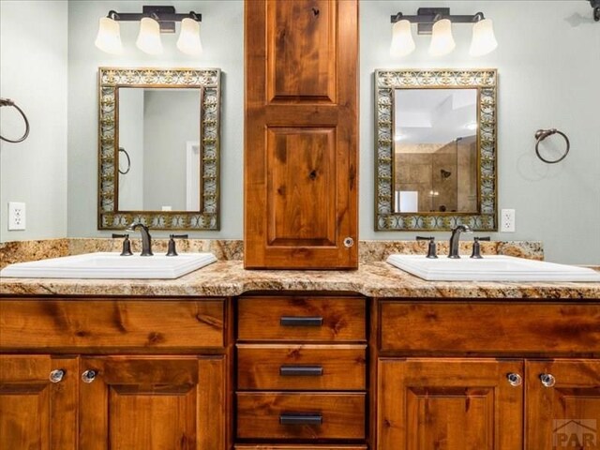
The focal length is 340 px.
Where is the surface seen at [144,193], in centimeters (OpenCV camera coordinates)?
(-76, -15, 167)

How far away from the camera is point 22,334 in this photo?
40.0 inches

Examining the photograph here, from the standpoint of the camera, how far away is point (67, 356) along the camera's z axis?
1.02m

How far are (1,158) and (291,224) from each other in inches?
46.2

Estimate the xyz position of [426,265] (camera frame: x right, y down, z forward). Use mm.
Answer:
(440, 142, 1188)

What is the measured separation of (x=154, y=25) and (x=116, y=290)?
1.30m

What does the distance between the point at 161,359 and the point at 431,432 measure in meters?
0.84

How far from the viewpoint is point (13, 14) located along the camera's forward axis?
1392mm

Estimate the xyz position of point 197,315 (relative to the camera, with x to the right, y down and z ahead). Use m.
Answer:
(-0.31, 0.27, 1.03)

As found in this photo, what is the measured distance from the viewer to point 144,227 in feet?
4.86

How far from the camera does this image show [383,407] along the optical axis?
1.03 metres

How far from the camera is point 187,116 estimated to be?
1.66 meters

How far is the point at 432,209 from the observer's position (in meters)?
1.64

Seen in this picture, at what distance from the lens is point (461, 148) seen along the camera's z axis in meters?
1.62

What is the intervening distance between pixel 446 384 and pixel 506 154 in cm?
116

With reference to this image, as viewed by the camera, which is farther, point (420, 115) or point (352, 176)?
point (420, 115)

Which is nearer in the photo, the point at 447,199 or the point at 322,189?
the point at 322,189

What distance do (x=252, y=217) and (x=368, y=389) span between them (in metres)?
0.71

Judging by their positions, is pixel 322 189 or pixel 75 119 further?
pixel 75 119

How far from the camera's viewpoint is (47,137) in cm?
157

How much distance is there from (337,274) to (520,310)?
57 cm
